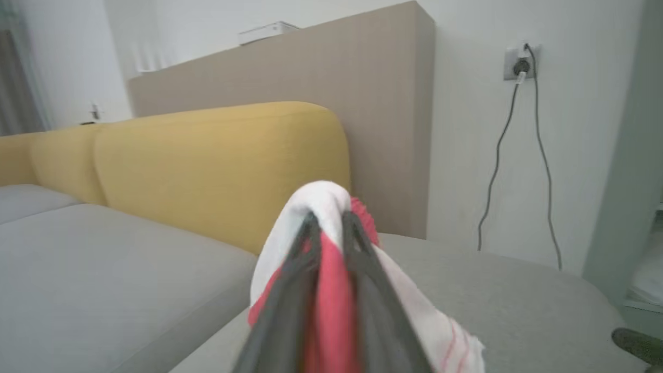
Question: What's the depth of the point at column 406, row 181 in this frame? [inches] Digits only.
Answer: 30.4

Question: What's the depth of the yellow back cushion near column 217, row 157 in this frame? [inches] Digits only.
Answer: 26.9

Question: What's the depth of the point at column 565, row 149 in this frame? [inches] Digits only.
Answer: 30.5

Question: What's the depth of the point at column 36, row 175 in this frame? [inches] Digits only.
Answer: 68.4

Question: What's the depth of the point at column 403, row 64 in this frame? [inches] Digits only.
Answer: 27.5

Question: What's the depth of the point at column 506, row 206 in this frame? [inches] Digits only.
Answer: 35.1

